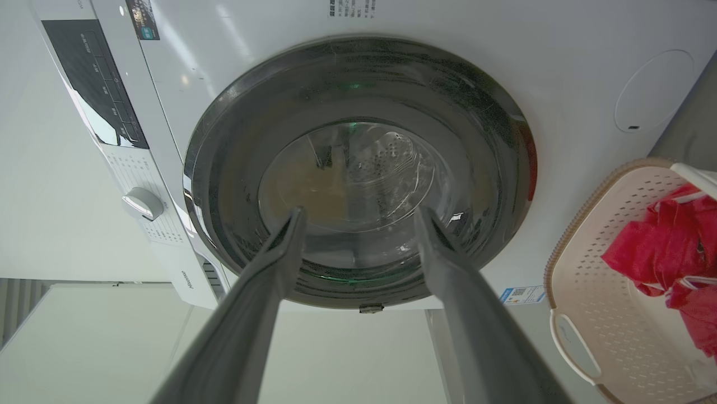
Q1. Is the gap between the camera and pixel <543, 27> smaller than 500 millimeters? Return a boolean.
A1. True

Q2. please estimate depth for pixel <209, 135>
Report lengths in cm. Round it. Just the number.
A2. 32

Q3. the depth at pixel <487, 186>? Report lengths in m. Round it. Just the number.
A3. 0.40

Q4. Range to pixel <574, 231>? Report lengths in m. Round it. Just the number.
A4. 0.45

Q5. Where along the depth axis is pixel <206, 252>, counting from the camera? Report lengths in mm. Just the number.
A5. 516

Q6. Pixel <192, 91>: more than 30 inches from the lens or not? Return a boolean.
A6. False

